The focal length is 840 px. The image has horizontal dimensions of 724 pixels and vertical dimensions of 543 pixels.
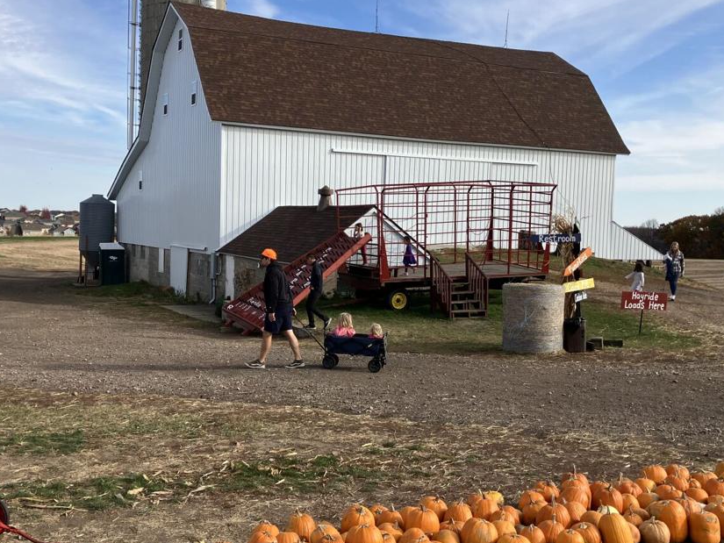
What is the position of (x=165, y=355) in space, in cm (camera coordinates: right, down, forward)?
(-339, 145, 1428)

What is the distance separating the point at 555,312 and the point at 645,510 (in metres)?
9.86

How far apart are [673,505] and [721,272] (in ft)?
103

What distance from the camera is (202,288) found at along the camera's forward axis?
2636cm

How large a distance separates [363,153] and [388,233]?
4218 millimetres

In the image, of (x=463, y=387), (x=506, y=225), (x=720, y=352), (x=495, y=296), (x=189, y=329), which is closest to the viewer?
(x=463, y=387)

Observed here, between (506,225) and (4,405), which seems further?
(506,225)

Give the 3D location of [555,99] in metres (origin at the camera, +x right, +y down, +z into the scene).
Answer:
(7.52, -6.68, 32.67)

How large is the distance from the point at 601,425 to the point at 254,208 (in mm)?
18085

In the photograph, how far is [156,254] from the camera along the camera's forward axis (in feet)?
107

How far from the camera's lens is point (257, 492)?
6.43 metres

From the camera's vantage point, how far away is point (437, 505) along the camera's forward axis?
18.0 feet

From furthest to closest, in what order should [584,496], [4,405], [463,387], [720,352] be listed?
[720,352]
[463,387]
[4,405]
[584,496]

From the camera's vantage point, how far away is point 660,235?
50.5 meters

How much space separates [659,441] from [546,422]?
1.25 metres

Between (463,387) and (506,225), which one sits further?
(506,225)

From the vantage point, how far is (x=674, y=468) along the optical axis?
640 cm

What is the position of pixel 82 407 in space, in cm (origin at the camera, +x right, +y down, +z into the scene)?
(-325, 158, 960)

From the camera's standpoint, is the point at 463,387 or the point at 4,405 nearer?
the point at 4,405

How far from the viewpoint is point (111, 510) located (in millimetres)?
5945

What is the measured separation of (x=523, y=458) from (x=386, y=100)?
22.4 metres

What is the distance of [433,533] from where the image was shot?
204 inches

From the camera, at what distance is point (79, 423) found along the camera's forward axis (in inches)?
344
